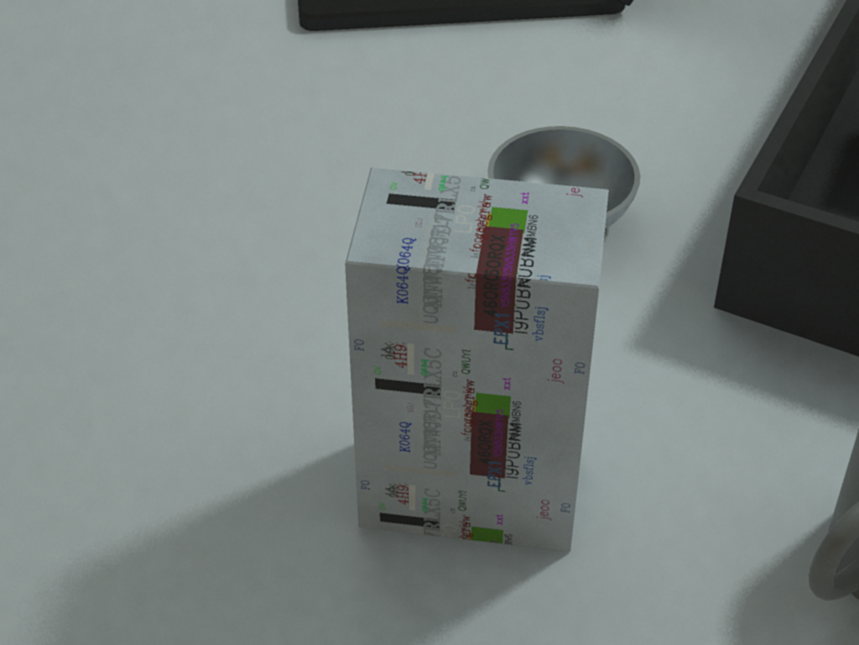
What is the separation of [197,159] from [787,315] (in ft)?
1.109

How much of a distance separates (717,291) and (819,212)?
0.075 meters

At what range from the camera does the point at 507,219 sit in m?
0.592

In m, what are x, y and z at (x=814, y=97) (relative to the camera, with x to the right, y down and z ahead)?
(0.202, -0.118, 0.810)

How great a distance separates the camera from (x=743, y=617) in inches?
25.81

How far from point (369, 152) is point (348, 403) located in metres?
0.192

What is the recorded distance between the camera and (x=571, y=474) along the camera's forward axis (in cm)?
64.2

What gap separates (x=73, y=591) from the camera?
66.5 cm

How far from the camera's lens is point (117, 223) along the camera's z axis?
0.834m

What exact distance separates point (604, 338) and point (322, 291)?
0.147 m

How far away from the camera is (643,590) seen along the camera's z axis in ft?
2.183

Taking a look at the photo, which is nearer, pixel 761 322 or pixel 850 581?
pixel 850 581

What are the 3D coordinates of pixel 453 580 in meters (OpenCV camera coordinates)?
(0.010, 0.112, 0.669)

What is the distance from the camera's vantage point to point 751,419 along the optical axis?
0.735 metres

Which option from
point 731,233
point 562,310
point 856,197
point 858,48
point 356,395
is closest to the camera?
point 562,310

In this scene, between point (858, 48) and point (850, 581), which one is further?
point (858, 48)

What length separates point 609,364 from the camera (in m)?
0.761
